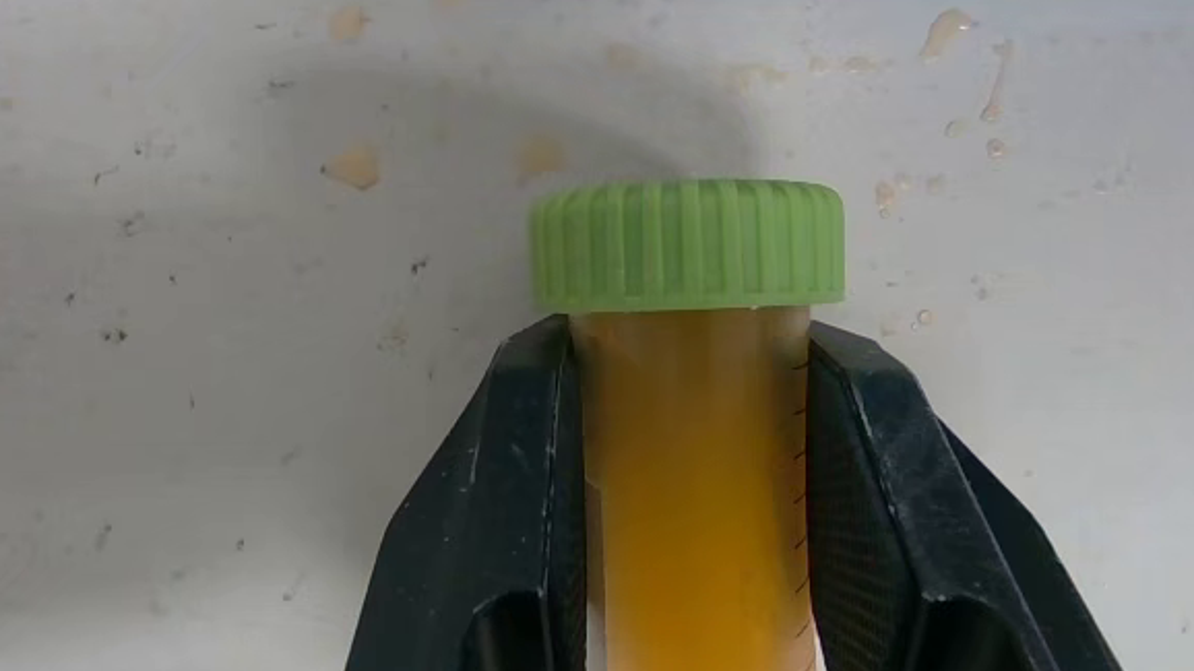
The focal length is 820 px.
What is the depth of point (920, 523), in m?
0.064
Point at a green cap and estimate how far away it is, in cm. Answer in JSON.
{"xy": [645, 244], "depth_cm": 8.1}
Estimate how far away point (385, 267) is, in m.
0.106
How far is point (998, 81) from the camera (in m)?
0.115
